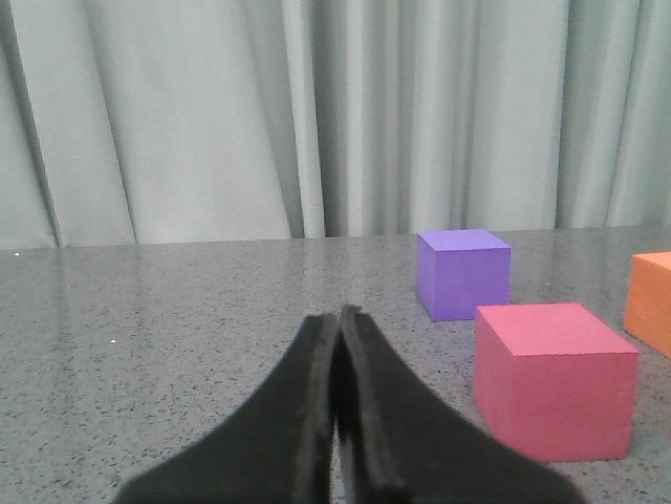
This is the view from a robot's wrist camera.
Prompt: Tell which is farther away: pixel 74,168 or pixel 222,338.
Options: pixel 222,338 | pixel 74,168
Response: pixel 74,168

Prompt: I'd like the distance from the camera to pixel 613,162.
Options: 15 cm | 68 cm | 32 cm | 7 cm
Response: 68 cm

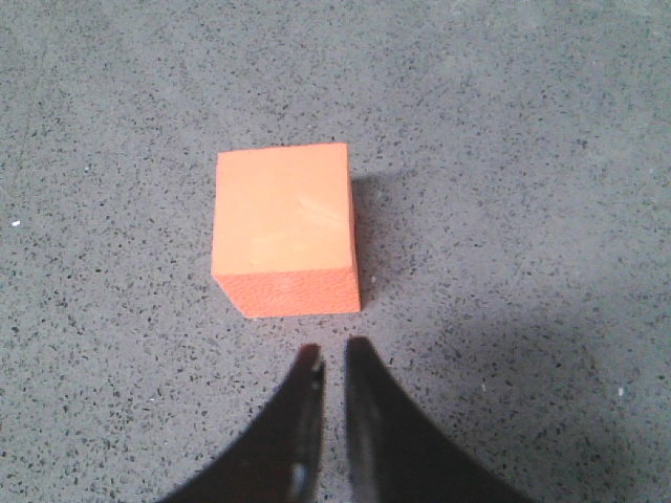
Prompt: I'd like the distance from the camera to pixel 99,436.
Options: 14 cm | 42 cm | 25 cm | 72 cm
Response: 25 cm

